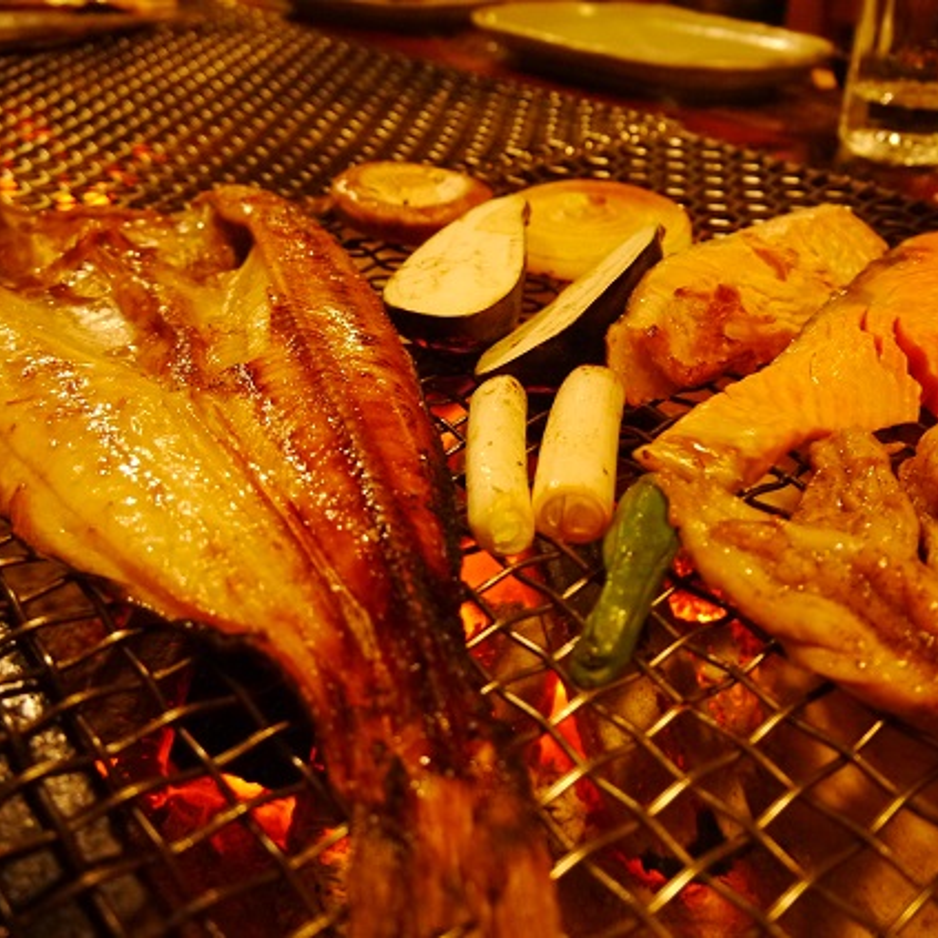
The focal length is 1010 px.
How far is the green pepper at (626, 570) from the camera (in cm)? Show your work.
Opposite edges: (660, 488), (580, 688)
Actual size: about 4.4 cm
Size in pixels = sqrt((660 - 580)^2 + (688 - 488)^2) = 215 px
Depth = focal length * actual size / size in pixels = 1010 * 4.4 / 215 = 20.7 cm
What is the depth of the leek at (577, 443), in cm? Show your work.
Opposite edges: (585, 365), (569, 543)
Actual size: about 4.3 cm
Size in pixels = sqrt((585 - 569)^2 + (543 - 365)^2) = 179 px
Depth = focal length * actual size / size in pixels = 1010 * 4.3 / 179 = 24.3 cm
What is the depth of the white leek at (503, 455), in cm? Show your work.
Opposite edges: (492, 377), (502, 557)
Actual size: about 4.4 cm
Size in pixels = sqrt((502 - 492)^2 + (557 - 377)^2) = 180 px
Depth = focal length * actual size / size in pixels = 1010 * 4.4 / 180 = 24.7 cm
